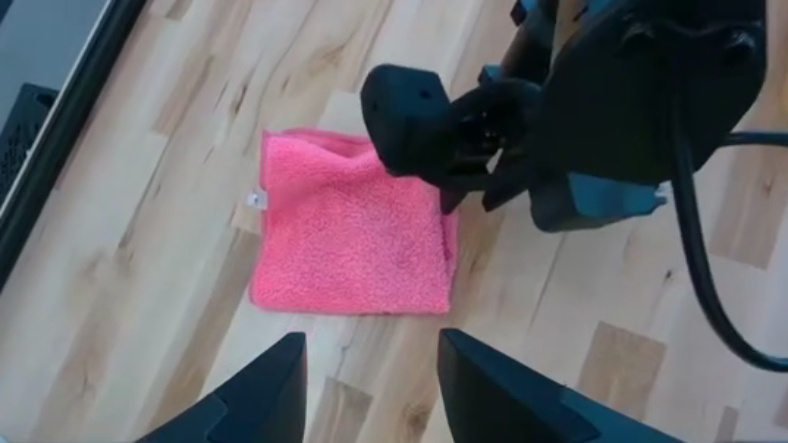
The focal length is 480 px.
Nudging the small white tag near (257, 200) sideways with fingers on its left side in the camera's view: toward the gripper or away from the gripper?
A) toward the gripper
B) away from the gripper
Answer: A
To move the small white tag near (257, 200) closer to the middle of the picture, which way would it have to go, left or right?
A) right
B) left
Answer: A
